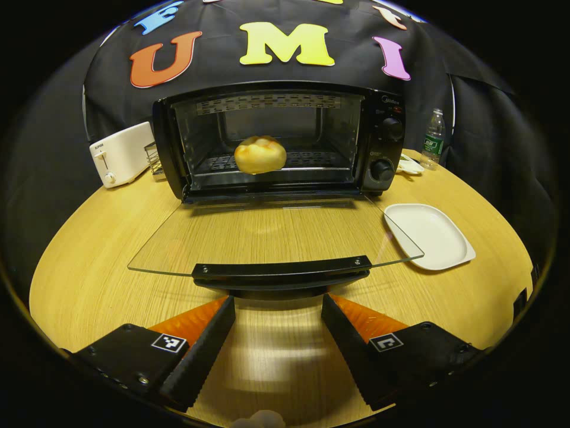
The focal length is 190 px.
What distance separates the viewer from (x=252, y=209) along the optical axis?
0.26m

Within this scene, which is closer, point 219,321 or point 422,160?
point 219,321

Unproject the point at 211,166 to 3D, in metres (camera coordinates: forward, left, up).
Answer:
(0.283, 0.119, 0.089)

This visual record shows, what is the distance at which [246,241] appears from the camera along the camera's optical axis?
0.21 metres

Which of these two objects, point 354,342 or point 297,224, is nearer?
point 354,342

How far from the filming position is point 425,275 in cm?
16.1

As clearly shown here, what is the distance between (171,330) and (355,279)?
13.0 cm

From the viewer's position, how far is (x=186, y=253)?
0.647ft

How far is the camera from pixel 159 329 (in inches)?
2.79

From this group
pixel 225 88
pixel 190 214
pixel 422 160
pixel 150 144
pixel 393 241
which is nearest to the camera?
pixel 225 88

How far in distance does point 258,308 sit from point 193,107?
303 millimetres

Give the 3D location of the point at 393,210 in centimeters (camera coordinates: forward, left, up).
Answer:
(25.2, -16.3, 0.8)

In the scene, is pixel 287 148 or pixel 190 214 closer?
pixel 190 214

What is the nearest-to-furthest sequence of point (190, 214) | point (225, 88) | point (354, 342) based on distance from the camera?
point (354, 342), point (225, 88), point (190, 214)

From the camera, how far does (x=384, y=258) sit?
18.6cm

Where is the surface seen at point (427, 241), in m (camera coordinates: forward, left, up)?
(0.201, -0.193, -0.041)

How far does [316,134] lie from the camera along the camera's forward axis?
37.7 centimetres

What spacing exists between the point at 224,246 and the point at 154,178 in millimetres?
294

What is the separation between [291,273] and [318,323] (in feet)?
0.22

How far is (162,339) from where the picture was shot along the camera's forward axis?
57mm

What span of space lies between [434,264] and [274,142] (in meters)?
0.27

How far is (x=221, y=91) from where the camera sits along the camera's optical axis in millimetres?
162

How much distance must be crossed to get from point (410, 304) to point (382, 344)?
0.12 m
